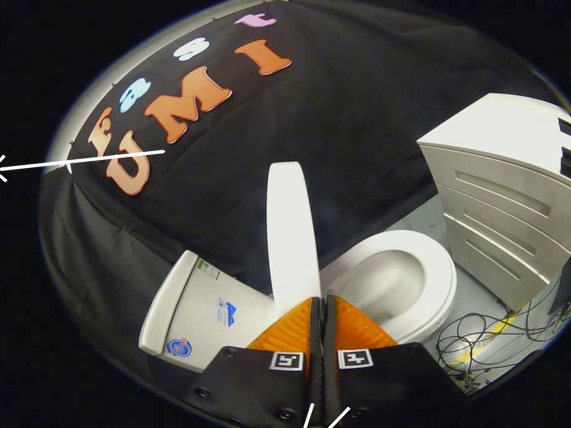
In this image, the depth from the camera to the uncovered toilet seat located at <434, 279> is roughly 26.2 cm.
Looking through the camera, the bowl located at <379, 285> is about 45.3 cm away.
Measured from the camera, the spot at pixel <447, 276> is 24.4 cm away.
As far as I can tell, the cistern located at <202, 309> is 32.3 cm from the camera.
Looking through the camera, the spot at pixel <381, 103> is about 74.0 cm away.
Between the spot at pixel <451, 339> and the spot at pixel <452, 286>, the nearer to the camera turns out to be the spot at pixel <452, 286>.
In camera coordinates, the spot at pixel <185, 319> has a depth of 27.0 cm.
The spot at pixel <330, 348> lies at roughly 6.9 cm from the camera.
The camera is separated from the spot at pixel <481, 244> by 29.1 cm.
